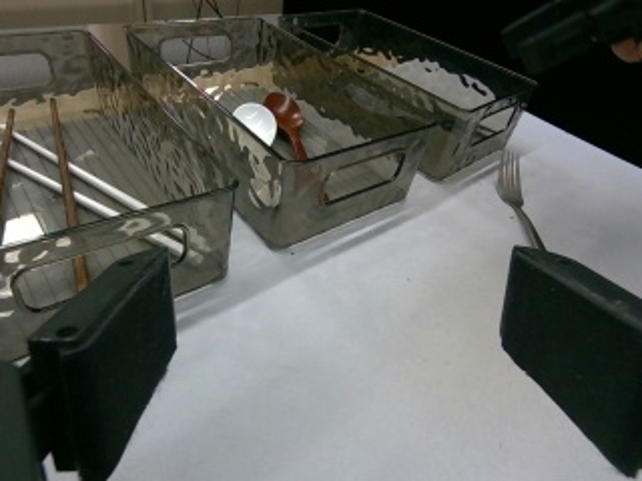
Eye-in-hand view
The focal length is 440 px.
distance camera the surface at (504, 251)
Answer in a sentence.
I'd say 36.9 centimetres.
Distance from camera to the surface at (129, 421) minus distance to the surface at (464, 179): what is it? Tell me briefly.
Just about -37.2 centimetres.
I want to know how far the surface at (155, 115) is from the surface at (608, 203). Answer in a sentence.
It's about 44.6 centimetres.
